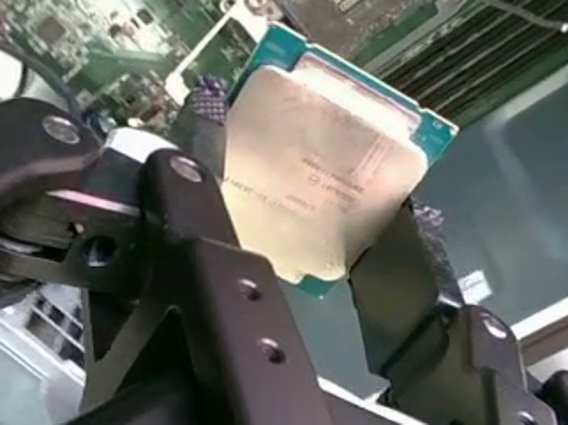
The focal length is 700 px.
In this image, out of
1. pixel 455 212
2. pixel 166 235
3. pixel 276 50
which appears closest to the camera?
pixel 166 235

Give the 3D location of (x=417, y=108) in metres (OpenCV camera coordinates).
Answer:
(0.027, -0.021, 0.145)

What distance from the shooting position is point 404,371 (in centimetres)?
12.9

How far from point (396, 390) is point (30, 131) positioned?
0.076 m

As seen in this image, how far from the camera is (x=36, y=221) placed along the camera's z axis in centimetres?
9.7

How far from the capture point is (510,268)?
0.872 ft

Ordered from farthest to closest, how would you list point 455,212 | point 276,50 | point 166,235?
point 455,212 → point 276,50 → point 166,235

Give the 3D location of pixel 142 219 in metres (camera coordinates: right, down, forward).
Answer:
(-0.021, 0.001, 0.104)

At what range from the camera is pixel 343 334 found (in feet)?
0.986

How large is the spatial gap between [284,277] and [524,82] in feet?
0.751

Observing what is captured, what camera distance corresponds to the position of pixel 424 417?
0.111 meters

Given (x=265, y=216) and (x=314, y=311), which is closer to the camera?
(x=265, y=216)

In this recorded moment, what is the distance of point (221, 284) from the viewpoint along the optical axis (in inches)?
3.32

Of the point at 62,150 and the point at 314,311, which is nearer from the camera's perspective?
the point at 62,150

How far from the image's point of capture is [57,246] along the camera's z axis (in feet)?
0.330

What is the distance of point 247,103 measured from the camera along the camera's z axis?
13.8 cm

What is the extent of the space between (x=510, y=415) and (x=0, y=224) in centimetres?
7.4

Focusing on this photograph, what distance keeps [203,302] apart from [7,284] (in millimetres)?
35

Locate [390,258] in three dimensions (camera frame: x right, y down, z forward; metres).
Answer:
(0.022, 0.010, 0.148)

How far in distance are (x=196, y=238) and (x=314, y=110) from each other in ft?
0.182

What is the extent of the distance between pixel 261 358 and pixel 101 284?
0.039m

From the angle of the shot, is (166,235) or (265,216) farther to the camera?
(265,216)

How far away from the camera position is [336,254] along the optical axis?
15.7 centimetres
